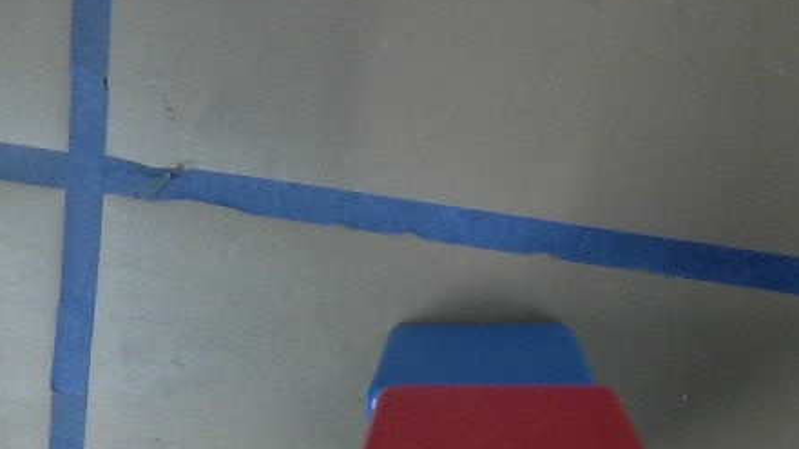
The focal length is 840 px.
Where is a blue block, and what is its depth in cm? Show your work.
Pixel: (424, 353)
Edge pixels: (378, 372), (577, 343)
Span in the image = sqrt((577 - 378)^2 + (372 - 343)^2) = 201 px
Physical span ≈ 5.1 cm
Distance from the camera = focal length * physical span / span in the image = 840 * 5.1 / 201 = 21.3 cm
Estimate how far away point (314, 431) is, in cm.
23.3
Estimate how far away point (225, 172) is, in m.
0.220
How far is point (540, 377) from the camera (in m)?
0.184
